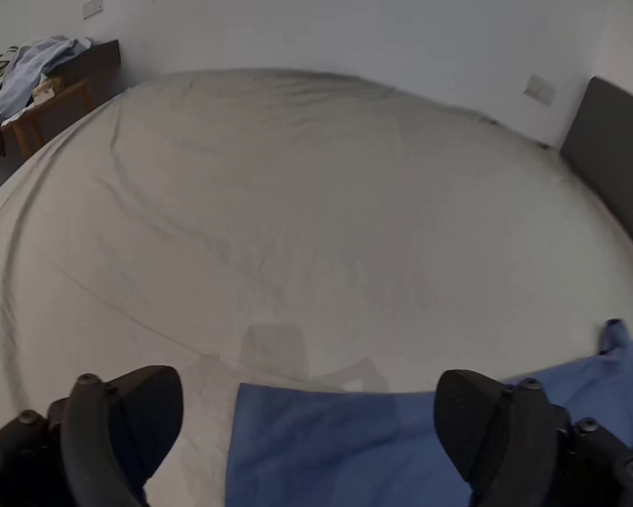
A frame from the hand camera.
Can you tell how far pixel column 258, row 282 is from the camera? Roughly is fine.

Approx. 23 centimetres

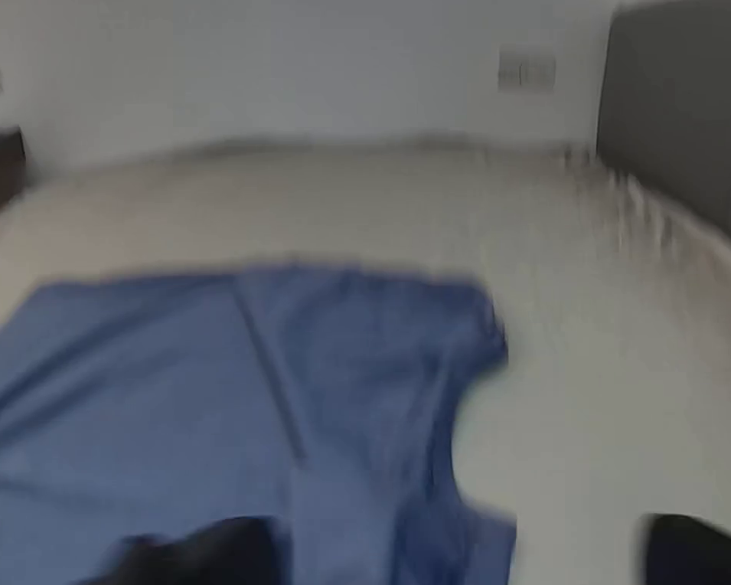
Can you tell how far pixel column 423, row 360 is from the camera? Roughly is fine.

Approx. 37 centimetres

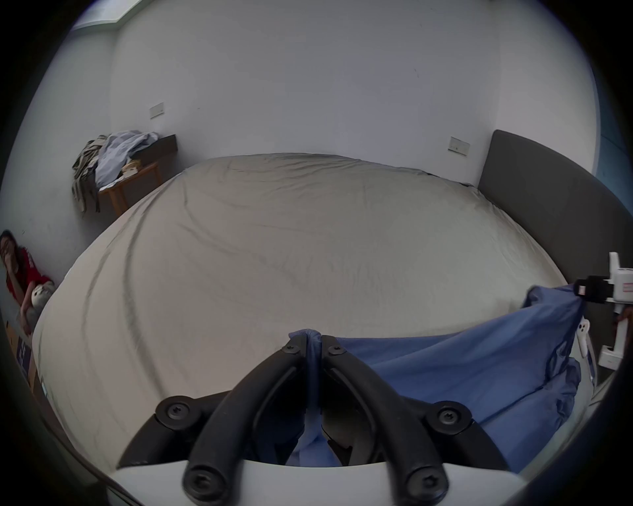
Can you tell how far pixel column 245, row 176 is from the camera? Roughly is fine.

Approx. 72 centimetres

